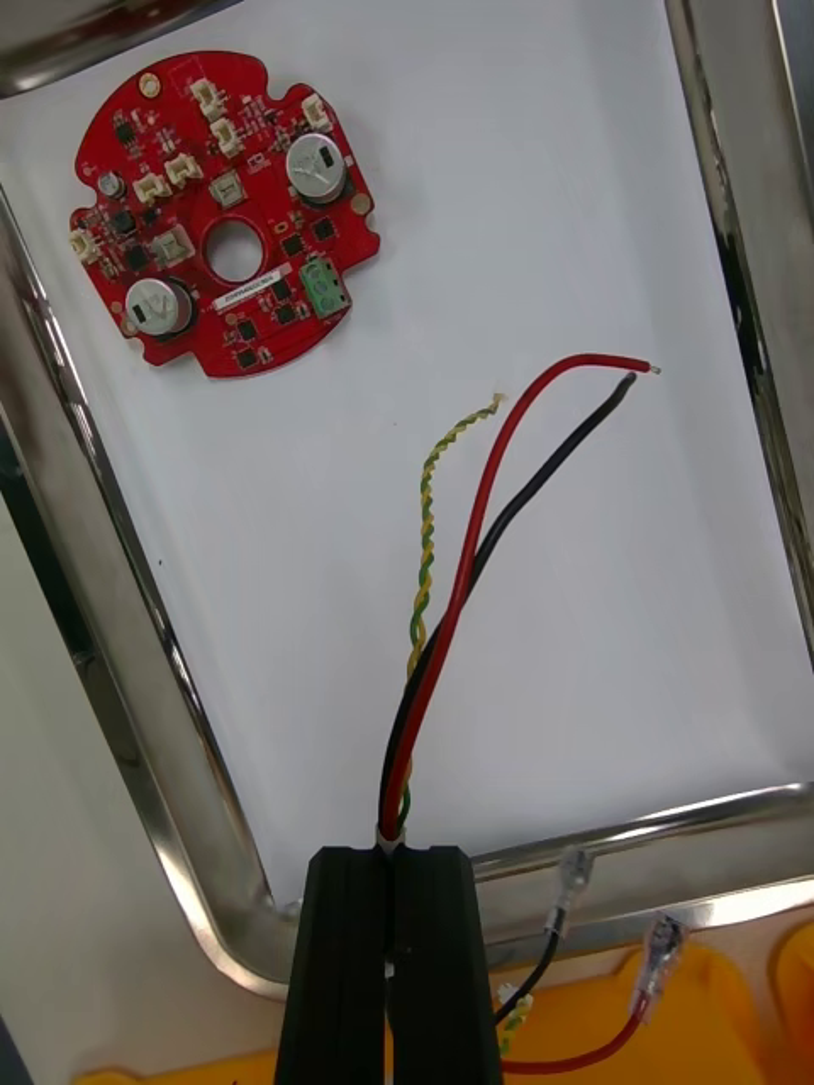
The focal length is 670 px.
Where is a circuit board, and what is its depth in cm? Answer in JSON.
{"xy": [168, 160], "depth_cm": 19.9}
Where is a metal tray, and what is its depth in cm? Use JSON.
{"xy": [139, 684], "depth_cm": 22.6}
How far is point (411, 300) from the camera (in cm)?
21.3
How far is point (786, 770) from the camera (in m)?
0.234
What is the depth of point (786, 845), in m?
0.226
